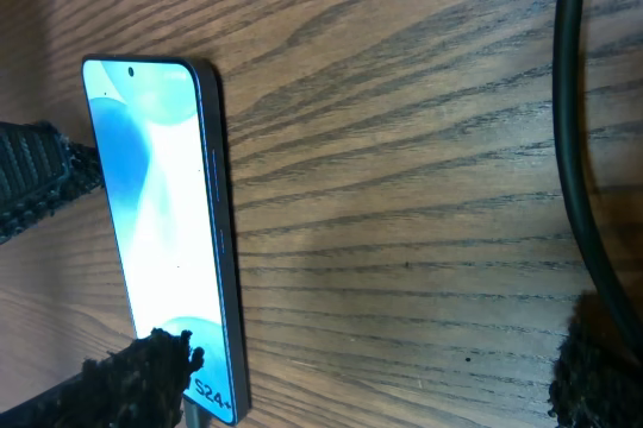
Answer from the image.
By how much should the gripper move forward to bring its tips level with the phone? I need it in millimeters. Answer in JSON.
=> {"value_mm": 68}
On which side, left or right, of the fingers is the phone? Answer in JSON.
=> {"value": "left"}
